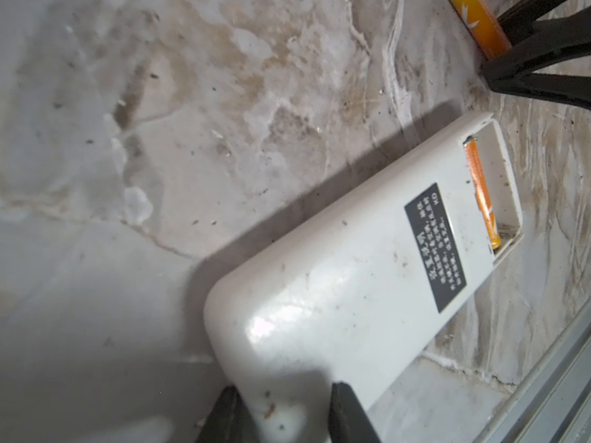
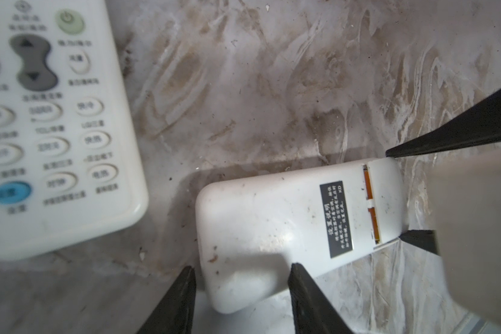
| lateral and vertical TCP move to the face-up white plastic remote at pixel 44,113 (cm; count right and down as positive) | -6.5, -7.1 |
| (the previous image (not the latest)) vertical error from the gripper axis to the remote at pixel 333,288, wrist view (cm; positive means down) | -2.6 |
